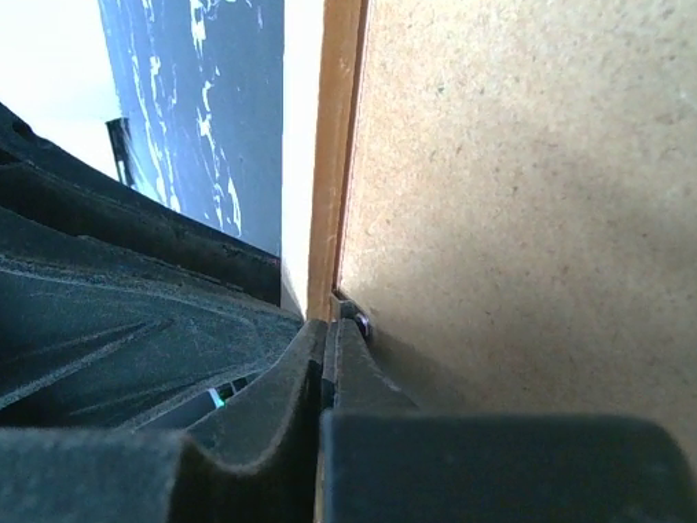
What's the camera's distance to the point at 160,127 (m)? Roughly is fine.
0.37
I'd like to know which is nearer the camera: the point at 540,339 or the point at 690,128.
point at 690,128
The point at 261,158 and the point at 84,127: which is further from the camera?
point at 84,127
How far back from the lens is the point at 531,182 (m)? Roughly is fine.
0.08
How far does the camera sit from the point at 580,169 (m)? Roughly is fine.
0.07
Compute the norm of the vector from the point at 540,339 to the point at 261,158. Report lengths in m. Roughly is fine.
0.14
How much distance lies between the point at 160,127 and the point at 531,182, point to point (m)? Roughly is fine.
0.33
